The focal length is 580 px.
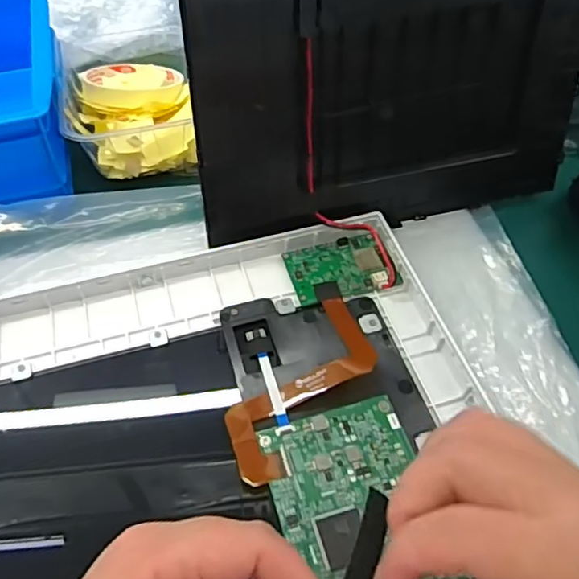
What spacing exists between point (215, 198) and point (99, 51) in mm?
253

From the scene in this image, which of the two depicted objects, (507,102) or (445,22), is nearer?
(445,22)

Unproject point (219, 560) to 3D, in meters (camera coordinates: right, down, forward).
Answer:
(-0.022, 0.077, 0.185)

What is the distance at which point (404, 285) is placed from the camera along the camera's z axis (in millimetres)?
354

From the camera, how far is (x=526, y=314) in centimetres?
35.6

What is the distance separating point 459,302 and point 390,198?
0.078 metres

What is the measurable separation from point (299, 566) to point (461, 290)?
212 millimetres

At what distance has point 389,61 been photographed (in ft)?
1.035

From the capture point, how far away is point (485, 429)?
0.652ft

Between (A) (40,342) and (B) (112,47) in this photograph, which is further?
(B) (112,47)

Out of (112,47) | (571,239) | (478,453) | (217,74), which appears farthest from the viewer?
(112,47)

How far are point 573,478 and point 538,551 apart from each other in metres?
0.030

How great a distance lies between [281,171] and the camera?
32.9 centimetres

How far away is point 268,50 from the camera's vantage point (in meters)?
0.279

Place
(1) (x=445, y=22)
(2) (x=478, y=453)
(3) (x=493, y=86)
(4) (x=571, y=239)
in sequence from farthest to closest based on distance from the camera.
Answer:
(4) (x=571, y=239) > (3) (x=493, y=86) > (1) (x=445, y=22) > (2) (x=478, y=453)

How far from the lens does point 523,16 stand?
12.59 inches

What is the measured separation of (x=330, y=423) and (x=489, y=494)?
126 mm

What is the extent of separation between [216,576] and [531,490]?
0.307 ft

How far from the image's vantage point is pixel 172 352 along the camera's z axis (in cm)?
32.8

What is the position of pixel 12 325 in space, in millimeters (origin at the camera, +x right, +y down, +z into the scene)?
(-161, 19, 331)

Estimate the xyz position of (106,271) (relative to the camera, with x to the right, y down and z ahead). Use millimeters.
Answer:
(-116, -13, 358)

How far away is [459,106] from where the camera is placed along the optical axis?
1.140 ft

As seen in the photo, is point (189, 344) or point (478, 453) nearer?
point (478, 453)
